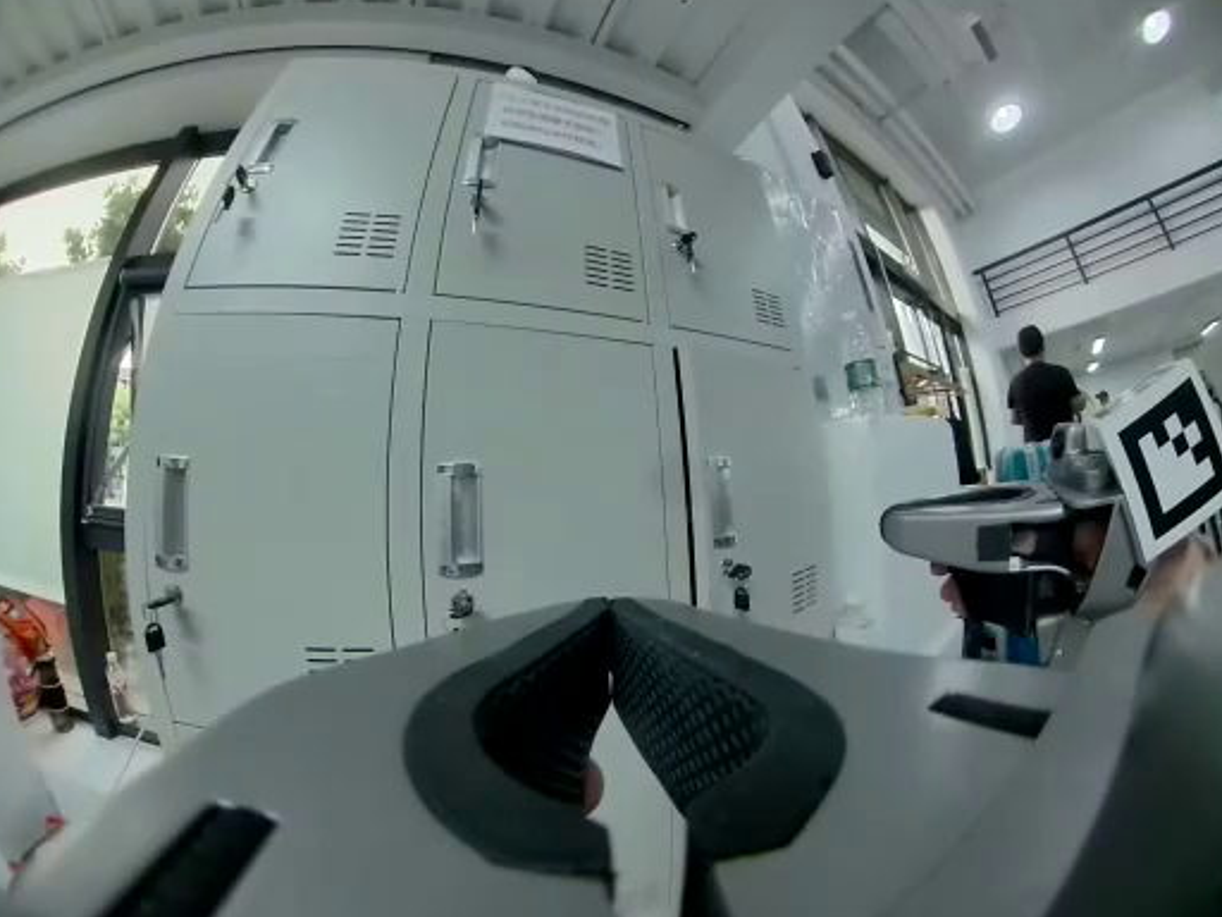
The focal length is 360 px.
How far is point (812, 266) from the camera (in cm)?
72.1
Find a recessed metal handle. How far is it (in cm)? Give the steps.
Position in the image: (459, 476)
Edge pixels: (459, 461), (462, 576)
Size in the image = sqrt((462 - 459)**2 + (576 - 461)**2) = 115 px
True size ~ 10.8 cm
Depth = focal length * true size / size in the image = 360 * 10.8 / 115 = 33.8 cm
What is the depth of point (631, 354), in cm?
42.4
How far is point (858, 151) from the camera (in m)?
3.246
